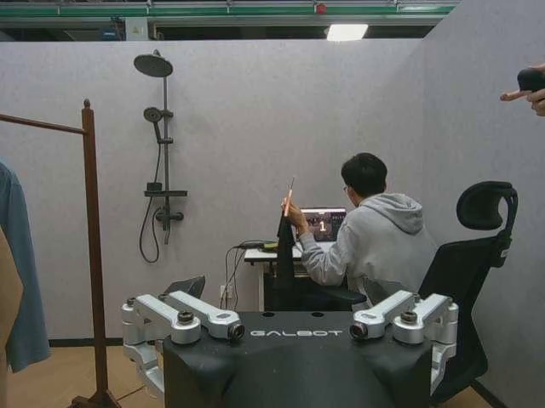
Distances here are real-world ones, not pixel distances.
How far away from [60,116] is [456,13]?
8.483ft

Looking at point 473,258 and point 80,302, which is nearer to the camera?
point 473,258

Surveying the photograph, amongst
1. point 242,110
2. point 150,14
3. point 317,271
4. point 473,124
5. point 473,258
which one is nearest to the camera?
point 473,258

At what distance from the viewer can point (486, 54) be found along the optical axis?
64.60 inches

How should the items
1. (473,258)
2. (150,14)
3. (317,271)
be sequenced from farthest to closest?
(150,14)
(317,271)
(473,258)

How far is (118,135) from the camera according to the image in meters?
2.302

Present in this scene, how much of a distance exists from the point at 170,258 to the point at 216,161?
76.0 centimetres

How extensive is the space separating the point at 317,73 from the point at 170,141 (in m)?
1.104

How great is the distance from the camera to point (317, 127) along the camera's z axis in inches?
90.94

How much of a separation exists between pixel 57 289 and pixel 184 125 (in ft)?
4.832

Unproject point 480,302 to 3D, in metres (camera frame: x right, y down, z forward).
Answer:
(1.080, 0.491, 1.693)

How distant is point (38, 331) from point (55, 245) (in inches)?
59.43

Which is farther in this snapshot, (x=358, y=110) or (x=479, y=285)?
(x=358, y=110)

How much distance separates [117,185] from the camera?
231.7 centimetres

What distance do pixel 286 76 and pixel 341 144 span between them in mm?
610

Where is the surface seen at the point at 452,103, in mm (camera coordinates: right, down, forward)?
(1078, -609, 1951)

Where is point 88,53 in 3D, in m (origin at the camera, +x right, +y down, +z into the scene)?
(-1.248, -1.053, 2.275)

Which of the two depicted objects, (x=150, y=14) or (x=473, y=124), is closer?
(x=473, y=124)

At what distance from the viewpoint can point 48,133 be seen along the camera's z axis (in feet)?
7.476

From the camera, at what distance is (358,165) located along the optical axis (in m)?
1.404

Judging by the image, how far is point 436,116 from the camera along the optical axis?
212.9cm

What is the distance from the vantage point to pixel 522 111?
4.659 ft

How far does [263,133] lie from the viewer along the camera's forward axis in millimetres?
2310
